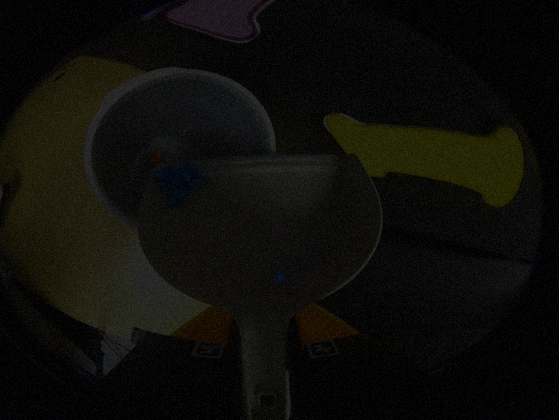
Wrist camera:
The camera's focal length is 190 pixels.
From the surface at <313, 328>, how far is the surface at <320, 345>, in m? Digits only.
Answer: 0.023
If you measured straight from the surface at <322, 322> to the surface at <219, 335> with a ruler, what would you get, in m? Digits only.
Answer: 0.060
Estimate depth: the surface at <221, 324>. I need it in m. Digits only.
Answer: 0.086
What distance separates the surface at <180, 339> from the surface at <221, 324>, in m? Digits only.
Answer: 0.031
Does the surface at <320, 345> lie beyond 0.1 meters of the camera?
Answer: No.
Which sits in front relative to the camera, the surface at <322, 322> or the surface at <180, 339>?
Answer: surface at <180, 339>
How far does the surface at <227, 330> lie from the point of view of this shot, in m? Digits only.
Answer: 0.080
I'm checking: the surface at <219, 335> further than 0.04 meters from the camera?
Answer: Yes.
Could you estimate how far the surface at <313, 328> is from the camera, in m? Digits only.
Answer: 0.085
